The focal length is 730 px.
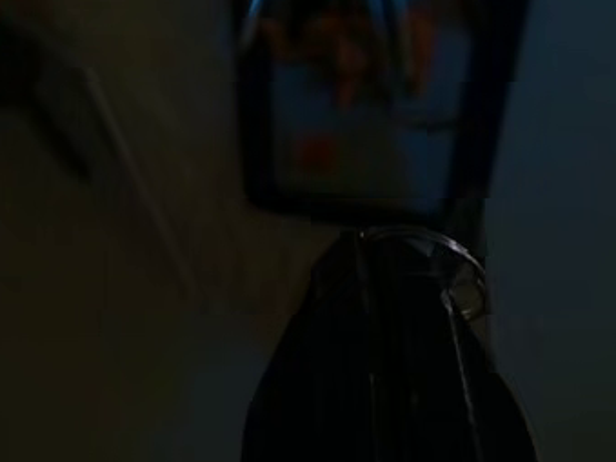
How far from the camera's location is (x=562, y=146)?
19.7cm

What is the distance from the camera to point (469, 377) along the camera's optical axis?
0.262 feet

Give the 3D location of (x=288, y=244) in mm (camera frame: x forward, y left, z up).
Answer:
(224, 7, -4)

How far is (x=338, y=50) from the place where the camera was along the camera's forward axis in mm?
171

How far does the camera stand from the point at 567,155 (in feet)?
0.651

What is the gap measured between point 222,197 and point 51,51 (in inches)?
2.44

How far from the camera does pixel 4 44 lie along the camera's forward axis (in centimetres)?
18.1

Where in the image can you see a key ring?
(438, 264)

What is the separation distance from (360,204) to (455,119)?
3.9 centimetres

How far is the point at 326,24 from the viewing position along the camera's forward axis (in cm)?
16.5

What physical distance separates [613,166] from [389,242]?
4.75 inches

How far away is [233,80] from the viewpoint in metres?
0.187

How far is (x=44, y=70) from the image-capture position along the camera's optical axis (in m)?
0.186

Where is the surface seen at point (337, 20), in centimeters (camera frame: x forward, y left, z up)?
(16.4, -0.6, 4.8)
